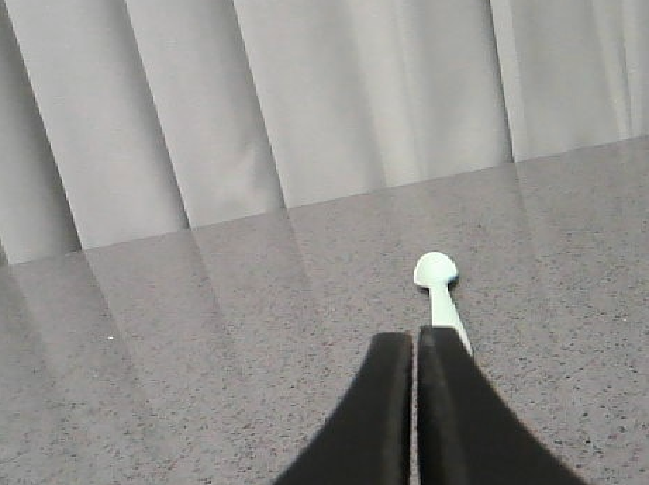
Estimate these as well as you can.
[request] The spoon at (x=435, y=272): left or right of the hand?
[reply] right
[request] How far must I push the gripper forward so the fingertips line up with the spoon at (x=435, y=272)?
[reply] 14.0 inches
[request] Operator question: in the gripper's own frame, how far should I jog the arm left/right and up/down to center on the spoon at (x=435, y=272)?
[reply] right: 1.1 inches, down: 6.5 inches
